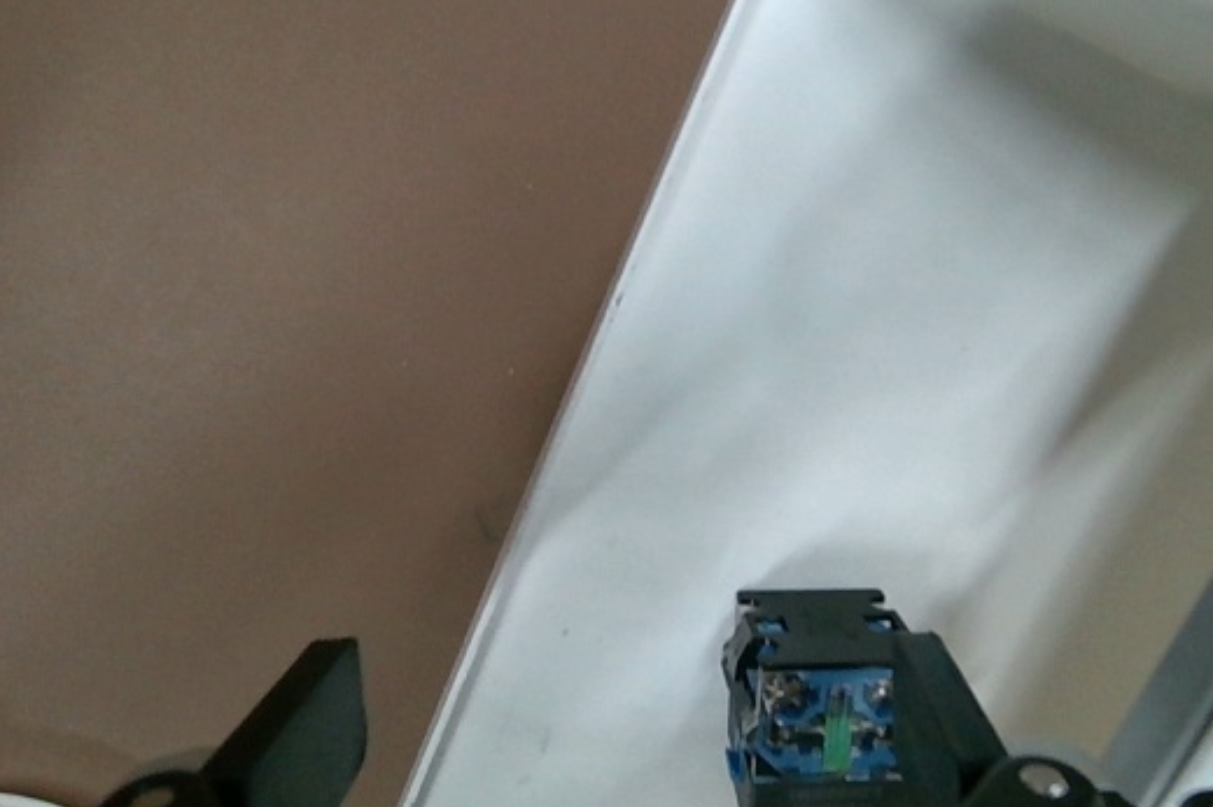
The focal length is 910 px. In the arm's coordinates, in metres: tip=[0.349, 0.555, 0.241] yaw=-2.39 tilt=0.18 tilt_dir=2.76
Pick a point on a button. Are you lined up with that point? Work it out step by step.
Button: at (829, 738)
Going straight down, the gripper lands at: (624, 583)
Error right in the picture ≈ 0.037 m
Error up in the picture ≈ -0.019 m
Picture right, in the arm's axes = (cos(yaw), sin(yaw)) = (cos(-2.39), sin(-2.39)) = (-0.731, -0.683)
Picture up, in the arm's axes = (-sin(yaw), cos(yaw)) = (0.683, -0.731)
Move = error right · picture right + error up · picture up = 0.037 · (-0.731, -0.683) + (-0.019) · (0.683, -0.731) = (-0.040, -0.011) m
New position = tip + move = (0.349, 0.555) + (-0.040, -0.011) = (0.309, 0.544) m
Length of the move = √((-0.040)² + (-0.011)²) = 0.041 m
Lined up (within 0.02 m)? 0.041 ≥ 0.02, so no
